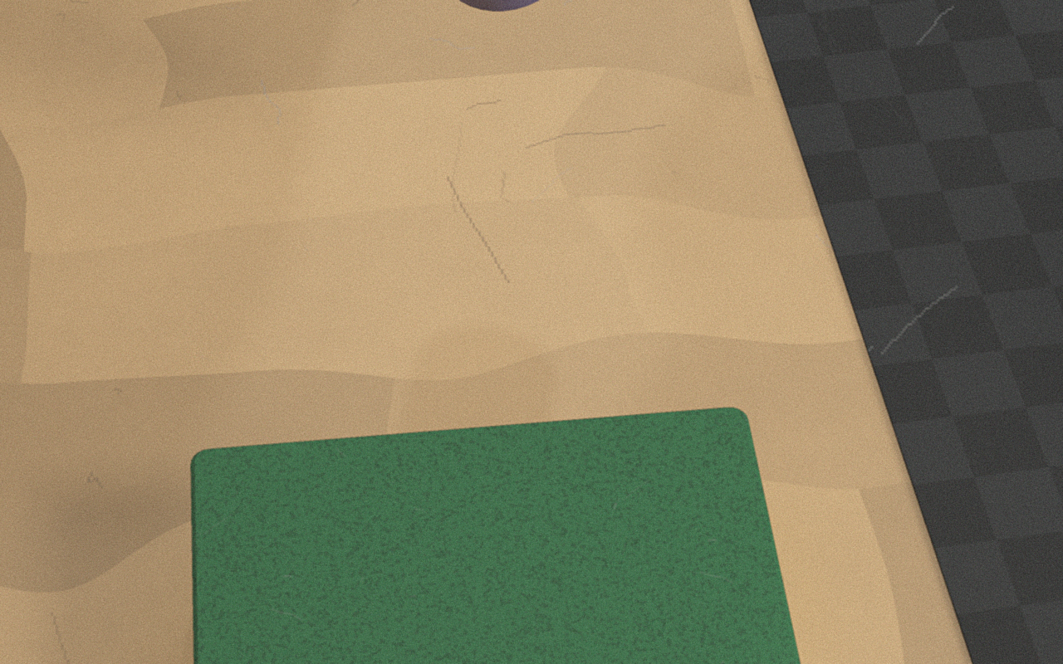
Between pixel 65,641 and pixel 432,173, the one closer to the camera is pixel 65,641.
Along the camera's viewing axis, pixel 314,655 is 436 millimetres out.
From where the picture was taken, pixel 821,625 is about 480 millimetres away.
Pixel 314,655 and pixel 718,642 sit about 76 millimetres from each other.
